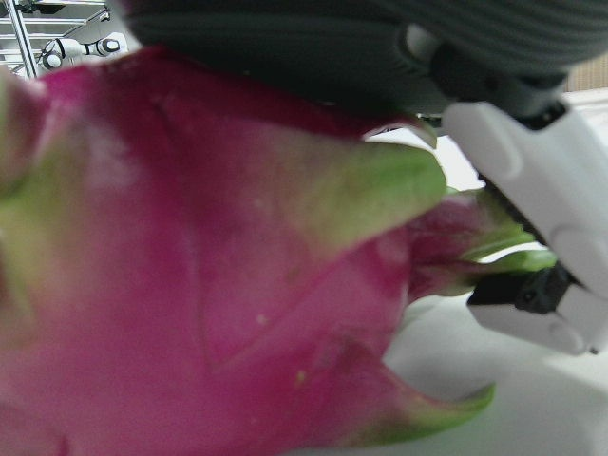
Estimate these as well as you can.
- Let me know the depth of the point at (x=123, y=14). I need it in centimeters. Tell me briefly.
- Relative to the camera, the point at (x=123, y=14) sits at a depth of 8.0 cm.
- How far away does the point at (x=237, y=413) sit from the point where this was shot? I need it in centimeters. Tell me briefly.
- The estimated depth of the point at (x=237, y=413) from the camera is 8.6 cm.
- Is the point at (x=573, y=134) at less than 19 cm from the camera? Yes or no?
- Yes.
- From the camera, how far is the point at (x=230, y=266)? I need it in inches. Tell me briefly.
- The distance between the lens and the point at (x=230, y=266) is 3.1 in.
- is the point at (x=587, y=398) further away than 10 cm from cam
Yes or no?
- Yes.
